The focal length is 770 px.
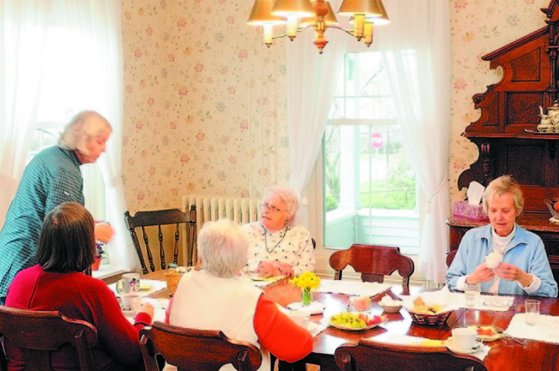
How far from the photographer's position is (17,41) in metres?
4.38

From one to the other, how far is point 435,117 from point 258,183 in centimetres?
140

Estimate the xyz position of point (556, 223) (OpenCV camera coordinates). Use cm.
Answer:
(153, 21, 422)

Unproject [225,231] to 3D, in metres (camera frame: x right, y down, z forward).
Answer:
(-0.18, 0.15, 2.57)

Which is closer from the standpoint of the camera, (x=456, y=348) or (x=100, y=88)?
(x=456, y=348)

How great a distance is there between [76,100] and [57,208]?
2.38 m

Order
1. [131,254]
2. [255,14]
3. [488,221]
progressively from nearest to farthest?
[255,14] < [488,221] < [131,254]

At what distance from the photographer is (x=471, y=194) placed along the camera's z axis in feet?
15.5

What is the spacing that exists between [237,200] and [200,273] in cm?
289

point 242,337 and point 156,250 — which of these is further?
point 156,250

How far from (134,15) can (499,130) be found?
2581mm

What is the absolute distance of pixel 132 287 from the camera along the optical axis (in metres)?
3.29

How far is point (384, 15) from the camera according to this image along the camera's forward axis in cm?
300

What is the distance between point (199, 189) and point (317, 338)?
3.16m

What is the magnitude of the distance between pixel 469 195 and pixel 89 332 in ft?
9.47

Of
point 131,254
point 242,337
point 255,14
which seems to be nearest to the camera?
point 242,337

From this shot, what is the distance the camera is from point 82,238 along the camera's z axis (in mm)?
2703

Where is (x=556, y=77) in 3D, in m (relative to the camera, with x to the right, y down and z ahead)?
(1.61, -0.62, 4.48)

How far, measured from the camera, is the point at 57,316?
2.49 m

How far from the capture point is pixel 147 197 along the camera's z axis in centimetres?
558

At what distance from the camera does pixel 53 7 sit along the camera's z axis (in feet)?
15.5

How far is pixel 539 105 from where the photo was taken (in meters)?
4.58

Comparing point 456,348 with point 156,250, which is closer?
point 456,348
